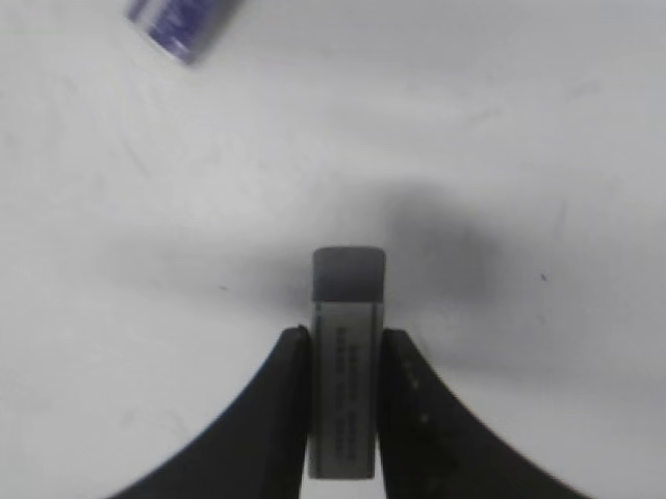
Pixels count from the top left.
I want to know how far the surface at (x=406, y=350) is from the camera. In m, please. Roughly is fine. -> About 0.11 m.
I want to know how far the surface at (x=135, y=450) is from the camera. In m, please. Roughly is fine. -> About 0.19 m.
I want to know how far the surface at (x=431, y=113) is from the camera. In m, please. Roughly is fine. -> About 0.16 m.
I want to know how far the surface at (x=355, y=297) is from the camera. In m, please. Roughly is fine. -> About 0.11 m.
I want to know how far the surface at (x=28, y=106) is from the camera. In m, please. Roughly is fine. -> About 0.17 m.
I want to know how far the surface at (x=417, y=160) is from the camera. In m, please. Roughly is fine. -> About 0.16 m.
